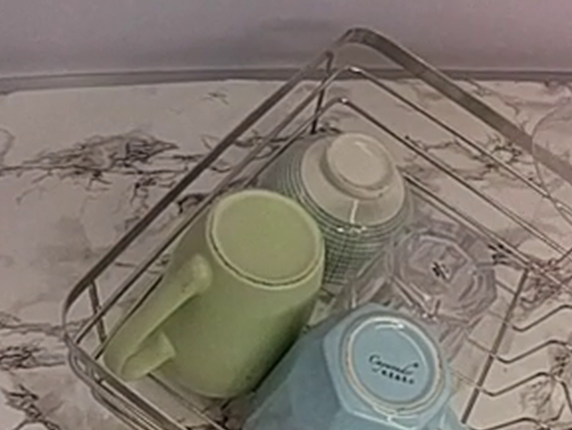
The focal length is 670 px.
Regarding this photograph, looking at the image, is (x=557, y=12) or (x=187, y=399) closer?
(x=187, y=399)

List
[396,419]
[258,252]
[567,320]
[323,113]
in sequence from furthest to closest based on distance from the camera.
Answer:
1. [323,113]
2. [567,320]
3. [258,252]
4. [396,419]

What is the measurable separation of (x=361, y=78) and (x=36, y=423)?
1.343ft

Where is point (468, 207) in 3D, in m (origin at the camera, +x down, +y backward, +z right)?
(-0.006, -0.547, 0.153)

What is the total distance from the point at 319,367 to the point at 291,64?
0.372m

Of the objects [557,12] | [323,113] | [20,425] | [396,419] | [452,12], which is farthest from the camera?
[557,12]

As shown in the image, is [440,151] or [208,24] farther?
[440,151]

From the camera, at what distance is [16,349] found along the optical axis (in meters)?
0.370

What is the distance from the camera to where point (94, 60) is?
51.7 cm

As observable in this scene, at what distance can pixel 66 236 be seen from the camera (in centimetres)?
42.3

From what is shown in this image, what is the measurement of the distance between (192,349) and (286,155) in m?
0.160

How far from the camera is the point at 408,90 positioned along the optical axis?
61.3 cm

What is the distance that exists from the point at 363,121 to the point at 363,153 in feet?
0.490

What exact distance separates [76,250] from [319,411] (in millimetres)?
216

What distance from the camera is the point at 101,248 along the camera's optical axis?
1.399ft

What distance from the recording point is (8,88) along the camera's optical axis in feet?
1.561

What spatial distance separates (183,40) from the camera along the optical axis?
531mm

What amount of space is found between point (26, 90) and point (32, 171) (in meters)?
0.078

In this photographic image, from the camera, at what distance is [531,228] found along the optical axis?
0.554 meters

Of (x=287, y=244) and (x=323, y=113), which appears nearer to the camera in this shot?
(x=287, y=244)

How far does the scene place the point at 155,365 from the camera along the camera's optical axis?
339 millimetres

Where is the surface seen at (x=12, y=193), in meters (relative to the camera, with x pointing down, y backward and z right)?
(-0.013, -0.428, -0.185)

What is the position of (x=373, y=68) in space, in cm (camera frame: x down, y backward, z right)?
(-13.8, -61.6, 8.1)
